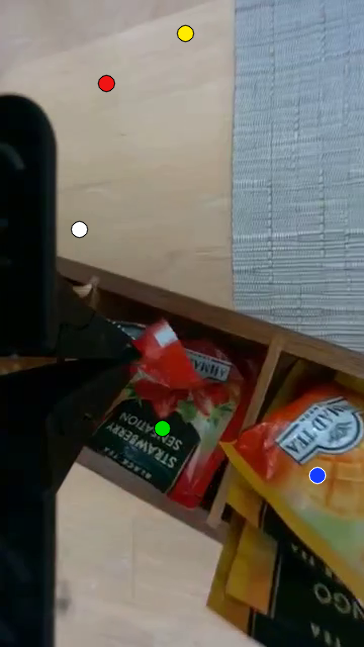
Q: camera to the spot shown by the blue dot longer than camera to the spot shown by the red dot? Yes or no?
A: no
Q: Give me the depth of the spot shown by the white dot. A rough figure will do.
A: 19 centimeters
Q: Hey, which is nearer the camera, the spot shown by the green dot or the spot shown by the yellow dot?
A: the spot shown by the green dot
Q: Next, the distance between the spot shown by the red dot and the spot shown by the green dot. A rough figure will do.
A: 20 centimeters
